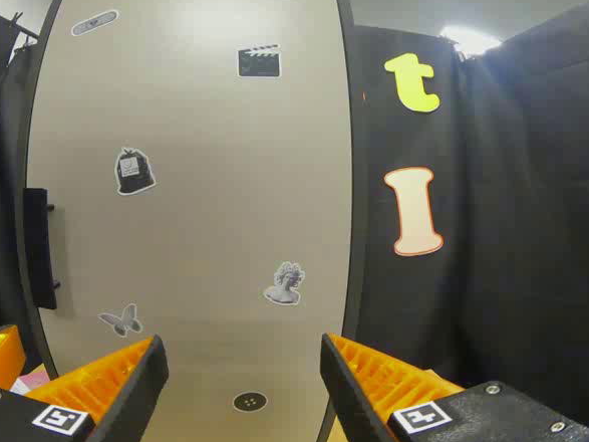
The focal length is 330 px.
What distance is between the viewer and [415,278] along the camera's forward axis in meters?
1.08

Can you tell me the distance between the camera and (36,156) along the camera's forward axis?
24.3cm

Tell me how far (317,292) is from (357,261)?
56mm

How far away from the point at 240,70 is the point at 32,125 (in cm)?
23.5

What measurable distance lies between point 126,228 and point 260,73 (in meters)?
0.22

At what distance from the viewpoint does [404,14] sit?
1.22 metres

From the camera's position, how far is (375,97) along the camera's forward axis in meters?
1.21

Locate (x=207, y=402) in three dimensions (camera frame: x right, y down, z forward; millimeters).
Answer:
(-91, 245, 311)

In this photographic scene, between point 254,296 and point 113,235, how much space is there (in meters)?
0.16

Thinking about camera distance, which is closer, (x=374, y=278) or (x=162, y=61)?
(x=162, y=61)

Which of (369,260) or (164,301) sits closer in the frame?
(164,301)

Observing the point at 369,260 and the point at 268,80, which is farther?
the point at 369,260

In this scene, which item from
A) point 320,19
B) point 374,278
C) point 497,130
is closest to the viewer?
point 320,19

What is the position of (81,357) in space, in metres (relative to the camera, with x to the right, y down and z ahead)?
(-0.227, 0.182, 0.271)

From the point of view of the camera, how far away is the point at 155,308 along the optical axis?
290 mm

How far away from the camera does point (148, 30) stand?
0.26m

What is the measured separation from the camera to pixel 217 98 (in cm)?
28.8

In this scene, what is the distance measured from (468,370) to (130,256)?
103.9 cm

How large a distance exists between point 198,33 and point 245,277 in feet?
0.97

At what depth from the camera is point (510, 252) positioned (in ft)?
2.60

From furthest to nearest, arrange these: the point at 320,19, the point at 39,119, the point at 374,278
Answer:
the point at 374,278 > the point at 320,19 > the point at 39,119

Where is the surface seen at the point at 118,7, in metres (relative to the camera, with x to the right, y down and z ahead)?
(-0.191, -0.278, 0.247)

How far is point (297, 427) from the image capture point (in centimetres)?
34.1
